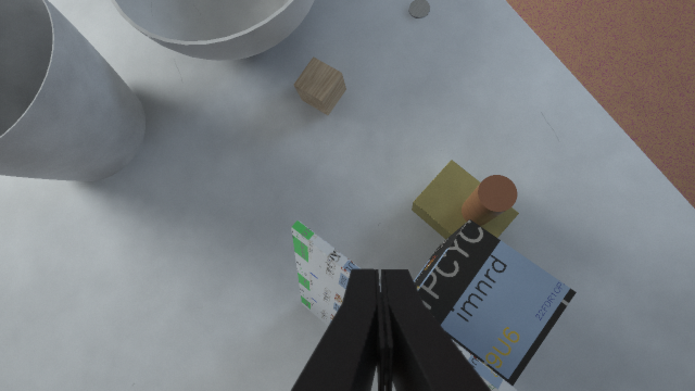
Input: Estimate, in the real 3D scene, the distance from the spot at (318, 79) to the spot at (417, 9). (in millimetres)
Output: ~121 millimetres
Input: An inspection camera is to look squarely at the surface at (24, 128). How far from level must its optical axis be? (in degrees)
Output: ~5°
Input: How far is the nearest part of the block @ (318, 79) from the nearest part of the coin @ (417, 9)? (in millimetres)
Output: ~93 millimetres
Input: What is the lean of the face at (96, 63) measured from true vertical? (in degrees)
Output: ~9°
